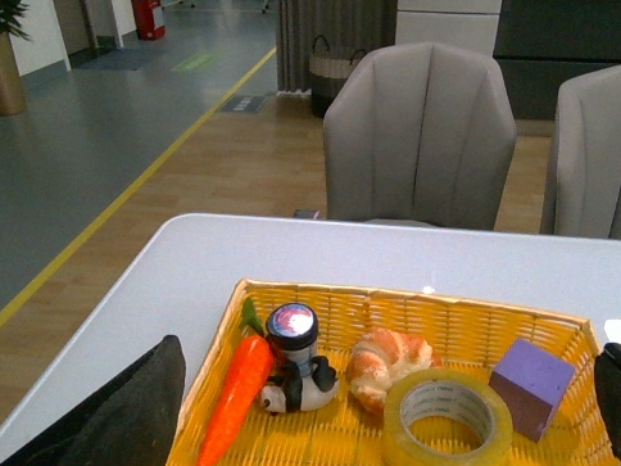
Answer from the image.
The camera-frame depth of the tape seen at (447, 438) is 46.1 cm.
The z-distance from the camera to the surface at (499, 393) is 45.5 cm.
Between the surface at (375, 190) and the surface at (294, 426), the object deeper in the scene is the surface at (375, 190).
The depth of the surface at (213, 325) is 63.1 cm.
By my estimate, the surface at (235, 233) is 83.9 cm from the camera.
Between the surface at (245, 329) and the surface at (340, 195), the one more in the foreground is the surface at (245, 329).
